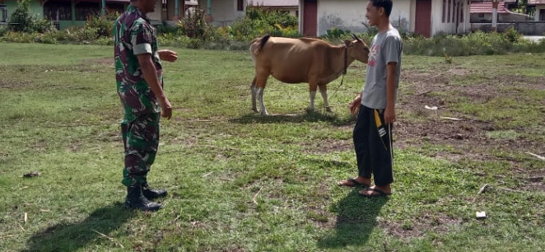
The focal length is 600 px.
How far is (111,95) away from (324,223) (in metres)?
8.45

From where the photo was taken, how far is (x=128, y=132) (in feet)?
16.8

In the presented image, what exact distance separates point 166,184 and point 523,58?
58.4 feet

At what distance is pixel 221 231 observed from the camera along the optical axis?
4882mm

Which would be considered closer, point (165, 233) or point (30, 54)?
point (165, 233)

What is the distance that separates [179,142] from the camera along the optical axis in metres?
8.16

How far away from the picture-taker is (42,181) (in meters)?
6.20

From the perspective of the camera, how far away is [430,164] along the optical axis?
683 cm

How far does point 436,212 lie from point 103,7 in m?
38.2

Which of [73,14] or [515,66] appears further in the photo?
[73,14]

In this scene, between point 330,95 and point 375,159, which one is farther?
point 330,95

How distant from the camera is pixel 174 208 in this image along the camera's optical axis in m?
5.34

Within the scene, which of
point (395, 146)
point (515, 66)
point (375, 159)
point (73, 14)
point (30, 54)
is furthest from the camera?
point (73, 14)

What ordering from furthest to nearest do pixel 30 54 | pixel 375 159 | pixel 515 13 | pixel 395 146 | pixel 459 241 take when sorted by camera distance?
pixel 515 13, pixel 30 54, pixel 395 146, pixel 375 159, pixel 459 241

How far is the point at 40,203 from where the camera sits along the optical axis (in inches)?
215

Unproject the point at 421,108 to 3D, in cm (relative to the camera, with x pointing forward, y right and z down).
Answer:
(1070, 262, -31)

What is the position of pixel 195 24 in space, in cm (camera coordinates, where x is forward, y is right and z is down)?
(3099, -399, -526)

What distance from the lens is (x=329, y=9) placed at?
3411cm

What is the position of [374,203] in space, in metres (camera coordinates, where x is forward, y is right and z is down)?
(5.49, 0.92, 0.71)

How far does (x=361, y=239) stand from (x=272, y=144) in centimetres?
338

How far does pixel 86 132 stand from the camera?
8.79 m

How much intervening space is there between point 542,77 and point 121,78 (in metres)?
13.3

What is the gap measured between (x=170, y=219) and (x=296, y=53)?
5.51 metres
